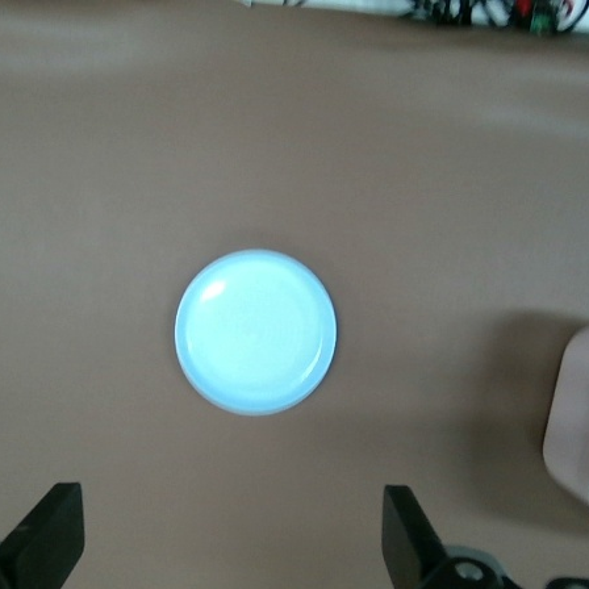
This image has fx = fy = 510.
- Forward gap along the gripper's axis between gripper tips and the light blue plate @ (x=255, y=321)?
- 0.44 metres
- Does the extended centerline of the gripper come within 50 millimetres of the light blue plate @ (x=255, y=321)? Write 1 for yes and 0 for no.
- 1
